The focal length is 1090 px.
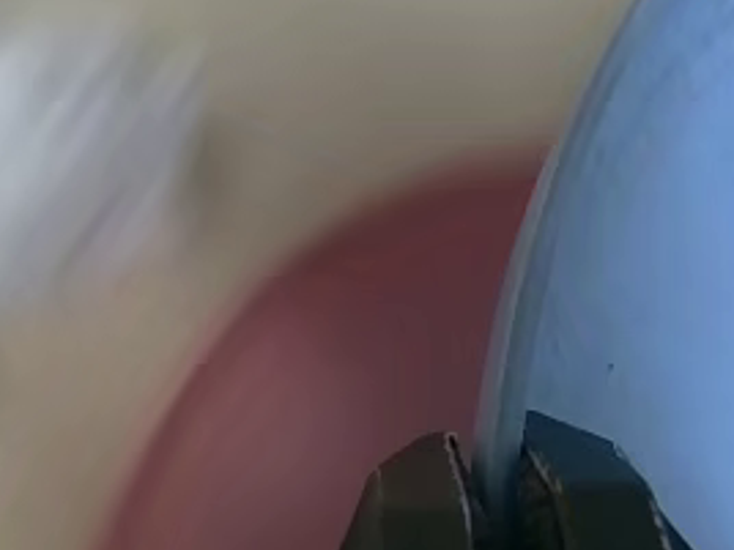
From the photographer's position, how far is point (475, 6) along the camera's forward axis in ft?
0.689

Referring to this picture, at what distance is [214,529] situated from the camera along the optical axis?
15.5cm

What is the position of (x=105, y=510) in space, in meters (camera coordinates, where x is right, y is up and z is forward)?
(-0.038, -0.034, 0.153)

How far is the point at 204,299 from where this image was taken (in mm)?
169

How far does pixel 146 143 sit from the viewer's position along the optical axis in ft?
0.562

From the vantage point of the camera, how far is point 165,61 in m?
0.177

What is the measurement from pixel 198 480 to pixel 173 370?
1.8 centimetres

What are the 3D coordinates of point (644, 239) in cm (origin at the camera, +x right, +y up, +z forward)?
(3.0, 0.4, 11.9)

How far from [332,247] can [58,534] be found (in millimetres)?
64

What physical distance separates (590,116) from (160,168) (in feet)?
0.261

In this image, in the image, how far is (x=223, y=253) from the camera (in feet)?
0.566

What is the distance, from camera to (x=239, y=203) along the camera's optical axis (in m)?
0.176

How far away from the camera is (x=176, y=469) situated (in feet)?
0.515

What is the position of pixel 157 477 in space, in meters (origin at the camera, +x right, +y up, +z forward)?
(-0.031, -0.030, 0.156)

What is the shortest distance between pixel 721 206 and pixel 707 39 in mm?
19

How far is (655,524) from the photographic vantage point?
73 mm

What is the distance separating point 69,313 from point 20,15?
46mm
